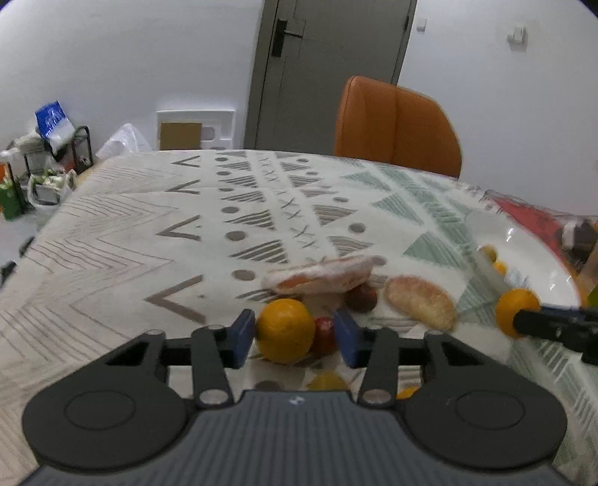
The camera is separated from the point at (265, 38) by 117.4cm.
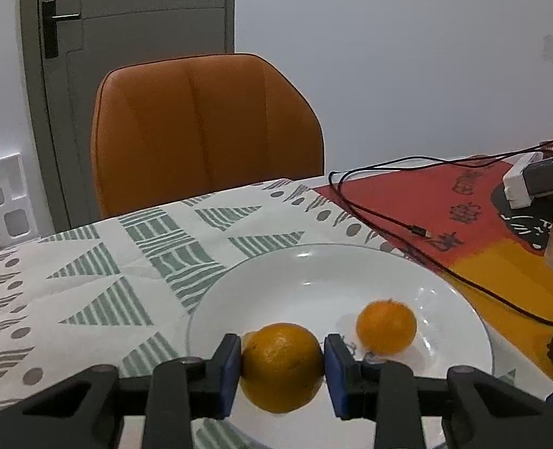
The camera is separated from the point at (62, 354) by 25.7cm.
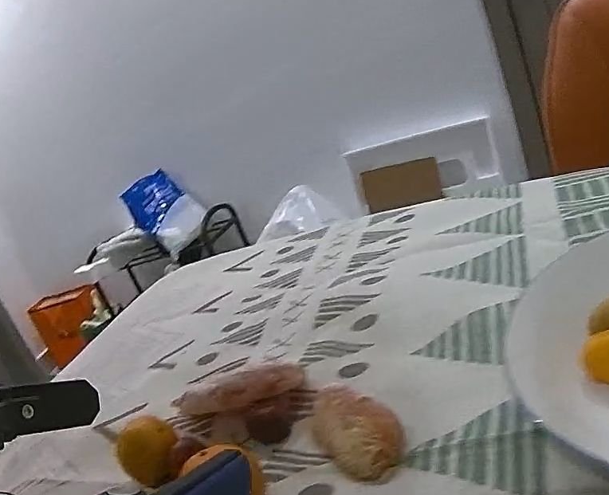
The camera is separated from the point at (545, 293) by 27.5cm.
